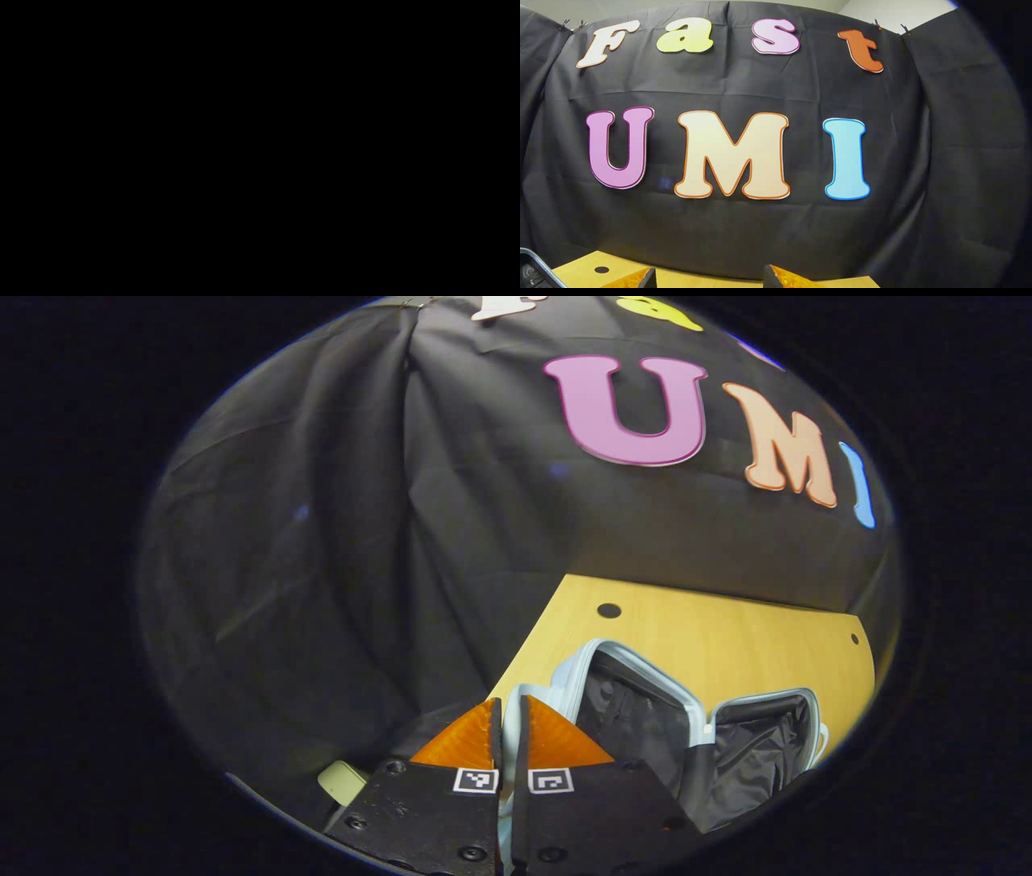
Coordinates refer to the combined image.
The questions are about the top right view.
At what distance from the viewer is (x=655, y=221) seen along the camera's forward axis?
57.1 cm

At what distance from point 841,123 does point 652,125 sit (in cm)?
65.4

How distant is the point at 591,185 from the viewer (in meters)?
0.54

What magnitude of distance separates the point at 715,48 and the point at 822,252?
0.94 metres

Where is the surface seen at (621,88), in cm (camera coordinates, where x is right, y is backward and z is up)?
(-55.4, -64.1, 27.0)

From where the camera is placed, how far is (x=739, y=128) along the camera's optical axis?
0.69 metres

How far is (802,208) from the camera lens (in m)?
0.67

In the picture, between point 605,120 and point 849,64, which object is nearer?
point 605,120

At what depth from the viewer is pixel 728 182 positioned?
0.64 meters

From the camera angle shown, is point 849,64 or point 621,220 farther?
point 849,64

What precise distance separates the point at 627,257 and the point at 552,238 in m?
0.41

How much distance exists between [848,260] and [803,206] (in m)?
0.33

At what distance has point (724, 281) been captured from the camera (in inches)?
23.29

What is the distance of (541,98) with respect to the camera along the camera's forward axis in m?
0.53

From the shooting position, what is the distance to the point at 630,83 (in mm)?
654

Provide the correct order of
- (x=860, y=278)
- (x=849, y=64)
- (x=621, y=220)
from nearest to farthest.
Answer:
(x=621, y=220) < (x=860, y=278) < (x=849, y=64)

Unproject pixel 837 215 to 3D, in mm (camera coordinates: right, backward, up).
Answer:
(222, -681, -258)

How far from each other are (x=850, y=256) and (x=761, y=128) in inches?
24.38

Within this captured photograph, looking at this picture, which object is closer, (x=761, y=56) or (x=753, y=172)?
(x=753, y=172)

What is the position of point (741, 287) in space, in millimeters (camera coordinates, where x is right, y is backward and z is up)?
(-80, -566, -535)

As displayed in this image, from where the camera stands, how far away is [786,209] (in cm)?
65.6

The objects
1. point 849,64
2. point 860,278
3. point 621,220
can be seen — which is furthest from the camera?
point 849,64

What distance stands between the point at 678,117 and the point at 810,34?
0.71m
